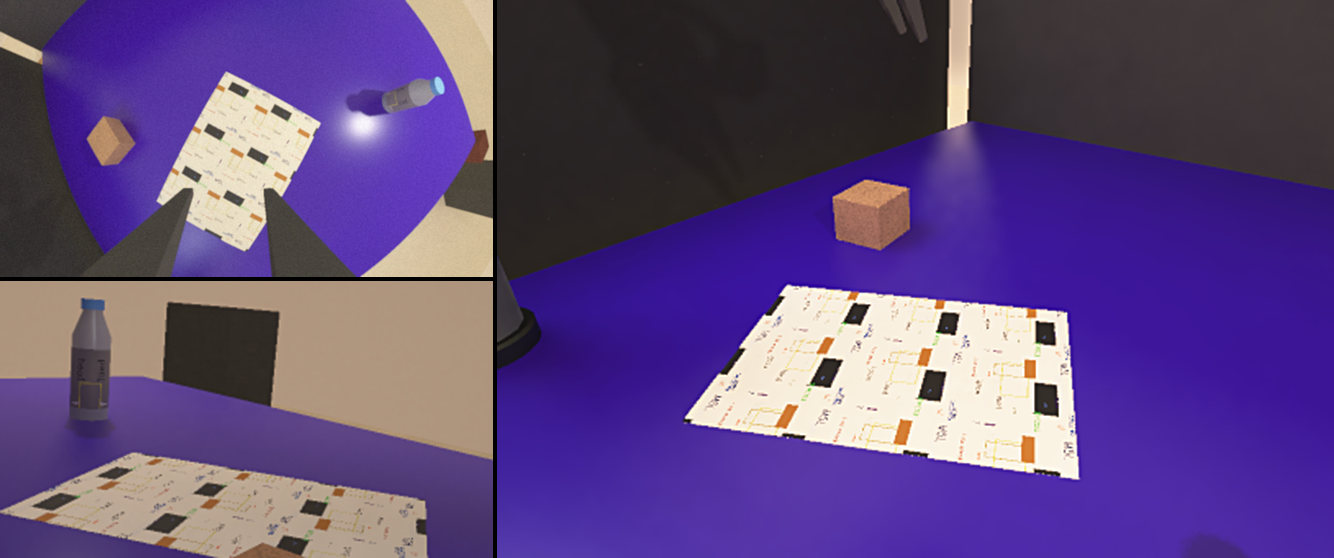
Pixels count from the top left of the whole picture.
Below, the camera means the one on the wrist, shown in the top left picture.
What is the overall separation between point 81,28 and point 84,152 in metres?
0.391

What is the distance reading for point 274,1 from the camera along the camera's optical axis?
1.238ft

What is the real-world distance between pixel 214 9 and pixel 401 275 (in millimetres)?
2302

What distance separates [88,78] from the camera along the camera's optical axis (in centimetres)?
37.8

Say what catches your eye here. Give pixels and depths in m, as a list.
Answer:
- bottle [412, 95]: 0.263 m
- box [110, 141]: 0.311 m

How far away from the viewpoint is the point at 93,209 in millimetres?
362

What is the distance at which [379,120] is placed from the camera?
1.183ft

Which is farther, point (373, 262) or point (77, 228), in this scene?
point (77, 228)

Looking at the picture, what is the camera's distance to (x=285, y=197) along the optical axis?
357 mm

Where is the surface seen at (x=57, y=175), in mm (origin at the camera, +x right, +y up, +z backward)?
(-582, -115, -398)

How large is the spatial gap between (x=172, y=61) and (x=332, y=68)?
33.9 centimetres

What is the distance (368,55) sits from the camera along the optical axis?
36.8 cm

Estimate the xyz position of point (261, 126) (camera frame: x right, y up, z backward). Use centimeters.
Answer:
(2.6, 2.2, -36.4)

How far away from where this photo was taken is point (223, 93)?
14.50 inches

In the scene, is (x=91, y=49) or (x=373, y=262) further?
(x=91, y=49)

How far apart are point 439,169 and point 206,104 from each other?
2.055 ft

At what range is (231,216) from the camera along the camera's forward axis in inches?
14.06
